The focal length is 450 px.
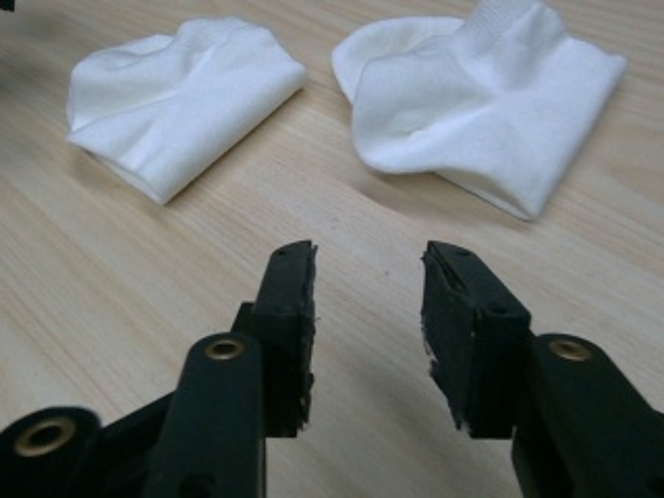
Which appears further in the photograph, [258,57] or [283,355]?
[258,57]

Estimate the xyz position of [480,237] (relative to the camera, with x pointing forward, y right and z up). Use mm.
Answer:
(151, 49, 4)

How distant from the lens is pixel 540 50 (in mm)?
166

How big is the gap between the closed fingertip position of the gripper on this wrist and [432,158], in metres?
0.056

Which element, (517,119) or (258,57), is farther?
(258,57)

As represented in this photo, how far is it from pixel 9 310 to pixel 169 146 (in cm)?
8.1

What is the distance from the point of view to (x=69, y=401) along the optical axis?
0.452 ft

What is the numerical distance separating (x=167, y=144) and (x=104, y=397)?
3.57 inches

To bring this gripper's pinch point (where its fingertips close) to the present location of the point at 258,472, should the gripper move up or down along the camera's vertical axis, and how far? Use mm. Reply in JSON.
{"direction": "down", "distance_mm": 18}

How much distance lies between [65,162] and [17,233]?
3.6 cm

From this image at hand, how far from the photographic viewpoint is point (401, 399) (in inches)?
5.03

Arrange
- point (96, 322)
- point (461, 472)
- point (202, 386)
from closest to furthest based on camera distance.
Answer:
point (202, 386) < point (461, 472) < point (96, 322)

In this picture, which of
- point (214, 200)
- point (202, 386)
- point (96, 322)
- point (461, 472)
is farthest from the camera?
point (214, 200)

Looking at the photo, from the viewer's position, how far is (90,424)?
59 mm

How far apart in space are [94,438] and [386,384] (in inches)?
3.45

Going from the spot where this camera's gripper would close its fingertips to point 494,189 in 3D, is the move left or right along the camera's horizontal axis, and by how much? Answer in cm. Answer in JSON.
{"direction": "right", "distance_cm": 4.5}

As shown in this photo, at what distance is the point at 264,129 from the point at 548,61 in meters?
0.113

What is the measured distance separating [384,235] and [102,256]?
103mm

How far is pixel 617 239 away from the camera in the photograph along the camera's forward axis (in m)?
0.145

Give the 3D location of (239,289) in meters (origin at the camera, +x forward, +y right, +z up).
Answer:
(0.151, -0.031, -0.014)

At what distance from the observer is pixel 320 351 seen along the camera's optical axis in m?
0.137

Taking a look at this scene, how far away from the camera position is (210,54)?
186 millimetres

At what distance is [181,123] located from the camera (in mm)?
172

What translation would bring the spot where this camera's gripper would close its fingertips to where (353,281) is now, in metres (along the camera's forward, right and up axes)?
(0.036, -0.001, -0.004)

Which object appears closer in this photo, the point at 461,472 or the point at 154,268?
the point at 461,472

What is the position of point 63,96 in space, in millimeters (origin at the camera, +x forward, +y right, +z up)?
(216, -130, 74)

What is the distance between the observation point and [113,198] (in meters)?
0.179
